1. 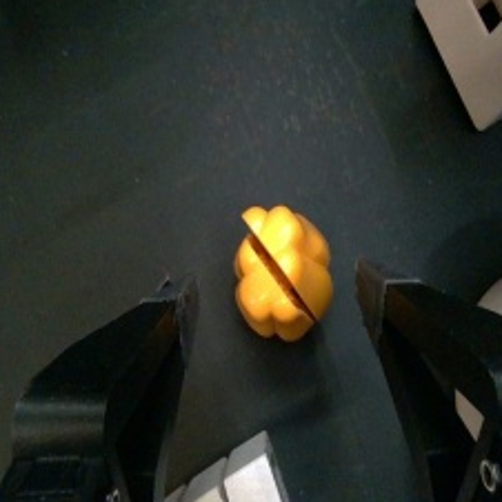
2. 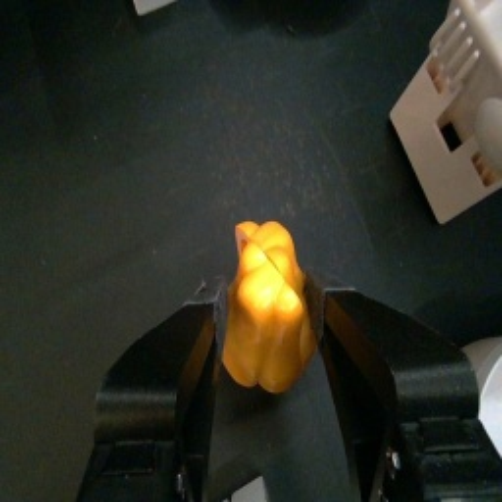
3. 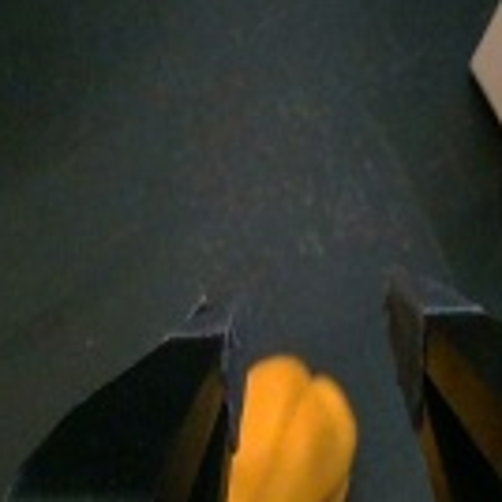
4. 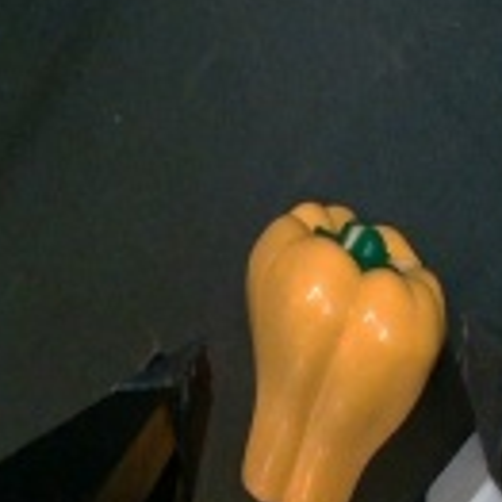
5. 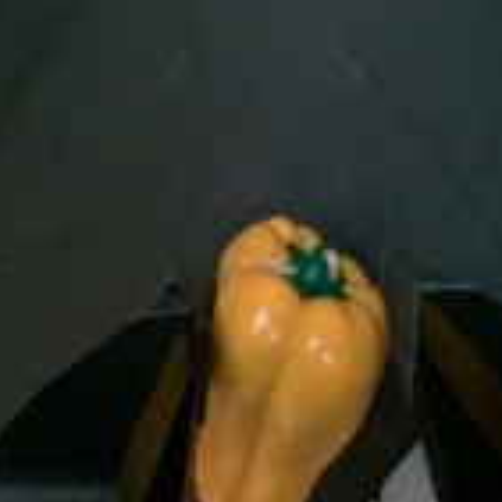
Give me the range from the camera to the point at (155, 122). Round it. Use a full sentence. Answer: From where the picture was taken, the point at (155, 122) is about 7 in away.
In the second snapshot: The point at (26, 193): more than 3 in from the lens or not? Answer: Yes
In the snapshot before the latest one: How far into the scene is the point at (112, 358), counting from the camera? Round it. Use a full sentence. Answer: The point at (112, 358) appears at a camera distance of 7 in.
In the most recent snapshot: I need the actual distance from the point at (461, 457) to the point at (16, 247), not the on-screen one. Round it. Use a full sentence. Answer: From the point at (461, 457) to the point at (16, 247) it is 5 in.
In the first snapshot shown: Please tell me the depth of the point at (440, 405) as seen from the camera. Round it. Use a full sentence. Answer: Relative to the camera, the point at (440, 405) sits at a depth of 4 in.
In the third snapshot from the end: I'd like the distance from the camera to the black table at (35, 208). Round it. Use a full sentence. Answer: From the lens, the black table at (35, 208) is about 10 in away.
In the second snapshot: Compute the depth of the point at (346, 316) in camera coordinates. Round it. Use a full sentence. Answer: By my estimate, the point at (346, 316) is 4 in from the camera.
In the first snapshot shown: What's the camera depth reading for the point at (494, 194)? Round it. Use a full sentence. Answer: The camera sees the point at (494, 194) at a depth of 7 in.
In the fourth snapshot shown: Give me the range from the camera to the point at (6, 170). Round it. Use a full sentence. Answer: Relative to the camera, the point at (6, 170) sits at a depth of 8 in.
